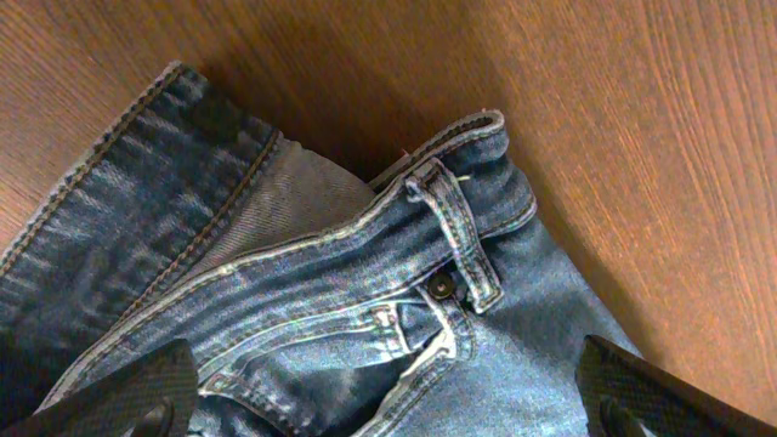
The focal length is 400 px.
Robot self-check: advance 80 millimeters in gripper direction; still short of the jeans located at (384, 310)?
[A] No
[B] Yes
[A]
